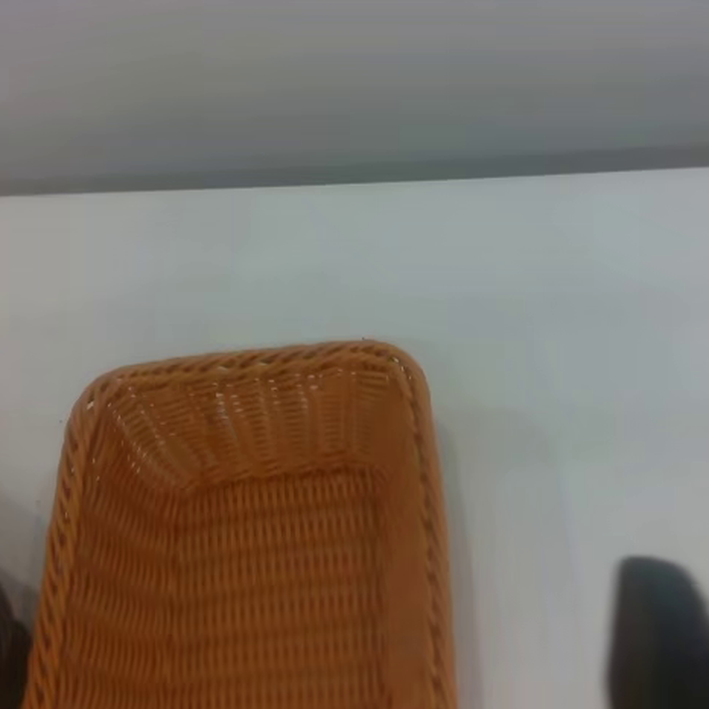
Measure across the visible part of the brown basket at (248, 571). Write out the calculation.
Physical span ≈ 20.3 cm
Opposite edges: (49, 536), (445, 536)
Span in the image = 445 - 49 = 396 px
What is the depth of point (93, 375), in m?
0.65
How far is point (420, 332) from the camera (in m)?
0.63
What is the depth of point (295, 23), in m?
0.65
